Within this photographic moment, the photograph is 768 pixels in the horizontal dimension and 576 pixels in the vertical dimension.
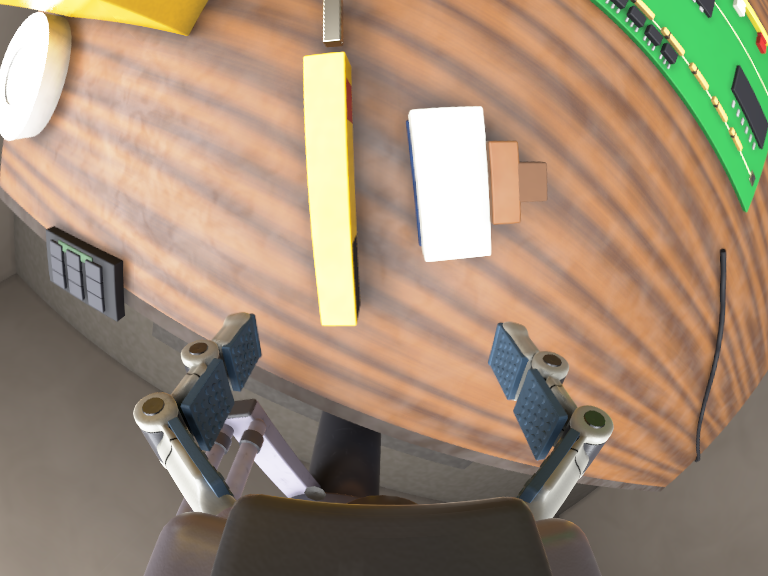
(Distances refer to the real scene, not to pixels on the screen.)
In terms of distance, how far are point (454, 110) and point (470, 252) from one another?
122 mm

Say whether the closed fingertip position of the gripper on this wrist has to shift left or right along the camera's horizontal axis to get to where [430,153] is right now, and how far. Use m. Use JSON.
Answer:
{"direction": "right", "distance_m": 0.041}

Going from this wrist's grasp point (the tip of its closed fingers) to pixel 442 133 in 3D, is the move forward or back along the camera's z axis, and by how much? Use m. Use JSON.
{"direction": "forward", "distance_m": 0.092}

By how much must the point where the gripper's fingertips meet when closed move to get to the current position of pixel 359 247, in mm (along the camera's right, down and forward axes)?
(-21, -63, 172)

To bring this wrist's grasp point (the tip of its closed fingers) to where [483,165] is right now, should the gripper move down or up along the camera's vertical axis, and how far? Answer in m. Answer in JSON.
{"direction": "up", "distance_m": 0.123}

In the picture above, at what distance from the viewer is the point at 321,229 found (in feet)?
0.845

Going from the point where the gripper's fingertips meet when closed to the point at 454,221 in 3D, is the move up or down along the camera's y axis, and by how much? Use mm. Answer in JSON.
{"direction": "up", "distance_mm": 79}

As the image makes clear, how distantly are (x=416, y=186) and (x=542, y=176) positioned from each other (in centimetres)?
11.0

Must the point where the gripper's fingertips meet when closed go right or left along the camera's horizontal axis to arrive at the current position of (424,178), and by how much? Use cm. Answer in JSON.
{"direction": "right", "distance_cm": 3.6}

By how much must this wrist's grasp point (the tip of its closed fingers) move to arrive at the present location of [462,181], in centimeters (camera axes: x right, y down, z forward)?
(6.8, -11.0, 10.7)

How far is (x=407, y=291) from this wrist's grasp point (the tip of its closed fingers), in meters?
0.193

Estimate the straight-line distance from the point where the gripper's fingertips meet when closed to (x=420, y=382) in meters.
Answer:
0.261

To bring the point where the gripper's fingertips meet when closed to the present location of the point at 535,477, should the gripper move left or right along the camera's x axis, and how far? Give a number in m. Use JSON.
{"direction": "right", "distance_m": 0.040}

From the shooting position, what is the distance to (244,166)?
0.277 m

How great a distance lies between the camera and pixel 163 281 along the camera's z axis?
32.8 centimetres

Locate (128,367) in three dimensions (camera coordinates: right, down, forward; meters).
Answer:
(-1.519, 0.473, 1.422)

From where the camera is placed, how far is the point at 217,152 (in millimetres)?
270

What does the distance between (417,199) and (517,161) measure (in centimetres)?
9.7

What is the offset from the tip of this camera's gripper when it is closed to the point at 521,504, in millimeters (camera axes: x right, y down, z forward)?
(18, -1, -113)

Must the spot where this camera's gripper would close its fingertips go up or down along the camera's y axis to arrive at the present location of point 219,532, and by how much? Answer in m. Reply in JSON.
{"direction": "down", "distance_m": 0.016}
